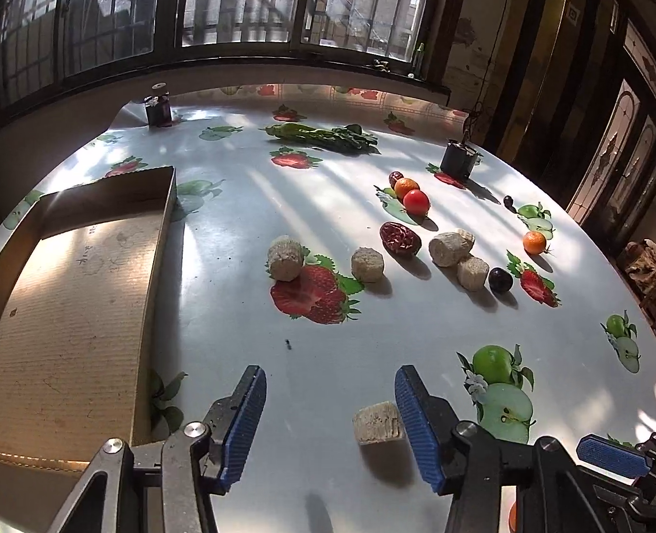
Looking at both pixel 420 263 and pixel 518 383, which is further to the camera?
pixel 420 263

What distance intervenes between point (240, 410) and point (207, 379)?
93 mm

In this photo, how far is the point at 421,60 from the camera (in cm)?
112.7

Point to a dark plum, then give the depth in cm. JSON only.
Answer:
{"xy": [501, 279], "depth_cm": 25.3}

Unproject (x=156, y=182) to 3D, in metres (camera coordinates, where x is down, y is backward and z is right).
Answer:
(-0.099, -0.280, -0.190)

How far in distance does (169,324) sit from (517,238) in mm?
425

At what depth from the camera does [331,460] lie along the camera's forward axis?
0.135 metres

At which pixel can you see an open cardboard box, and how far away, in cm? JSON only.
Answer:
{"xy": [85, 315], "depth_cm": 16.8}

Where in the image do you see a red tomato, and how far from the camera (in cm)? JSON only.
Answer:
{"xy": [416, 202], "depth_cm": 32.7}

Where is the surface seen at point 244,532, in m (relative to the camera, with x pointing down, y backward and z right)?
(0.131, -0.097, -0.043)

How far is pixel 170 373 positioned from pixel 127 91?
4.558ft

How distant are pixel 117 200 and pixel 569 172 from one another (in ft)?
8.779

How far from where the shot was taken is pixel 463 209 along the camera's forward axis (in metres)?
0.381

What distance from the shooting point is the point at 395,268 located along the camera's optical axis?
0.262m

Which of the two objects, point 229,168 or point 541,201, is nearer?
point 229,168

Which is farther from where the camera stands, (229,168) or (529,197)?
(529,197)

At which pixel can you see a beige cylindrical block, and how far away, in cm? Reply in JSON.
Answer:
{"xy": [378, 422], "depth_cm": 13.1}

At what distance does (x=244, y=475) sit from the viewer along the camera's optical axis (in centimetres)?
12.2

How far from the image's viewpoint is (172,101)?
56.2 centimetres

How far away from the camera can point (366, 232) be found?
0.295m

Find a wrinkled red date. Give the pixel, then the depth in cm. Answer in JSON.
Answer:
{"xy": [399, 238], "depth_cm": 26.4}

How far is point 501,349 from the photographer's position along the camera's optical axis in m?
0.209
